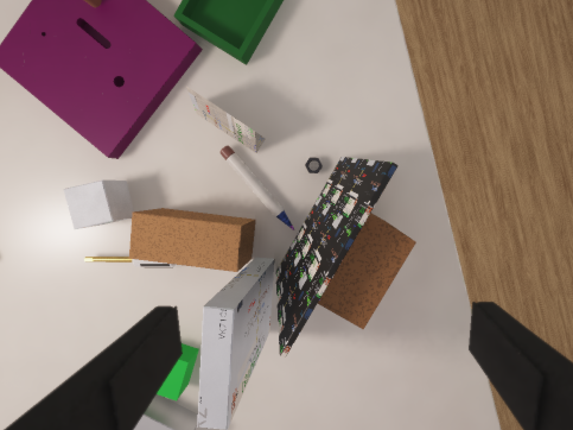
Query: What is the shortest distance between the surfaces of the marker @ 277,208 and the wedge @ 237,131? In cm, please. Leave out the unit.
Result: 1.0
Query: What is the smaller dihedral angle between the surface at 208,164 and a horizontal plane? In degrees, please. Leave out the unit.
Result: 0
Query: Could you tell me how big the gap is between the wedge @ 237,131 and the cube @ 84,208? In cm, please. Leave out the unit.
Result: 10.6
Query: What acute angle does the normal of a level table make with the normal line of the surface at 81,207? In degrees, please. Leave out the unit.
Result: 0
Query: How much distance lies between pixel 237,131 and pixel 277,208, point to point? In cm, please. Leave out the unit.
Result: 8.6
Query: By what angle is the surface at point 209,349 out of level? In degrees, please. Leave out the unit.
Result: 0
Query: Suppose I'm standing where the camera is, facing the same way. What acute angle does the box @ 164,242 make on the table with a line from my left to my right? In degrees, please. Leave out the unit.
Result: 6
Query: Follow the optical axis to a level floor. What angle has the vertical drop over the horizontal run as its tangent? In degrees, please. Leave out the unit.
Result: 81
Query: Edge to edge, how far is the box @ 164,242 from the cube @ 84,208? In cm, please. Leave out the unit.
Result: 2.9
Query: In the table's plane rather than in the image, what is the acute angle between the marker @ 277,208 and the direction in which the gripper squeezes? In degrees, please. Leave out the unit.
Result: 50
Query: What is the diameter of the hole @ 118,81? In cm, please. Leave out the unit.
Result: 1.1
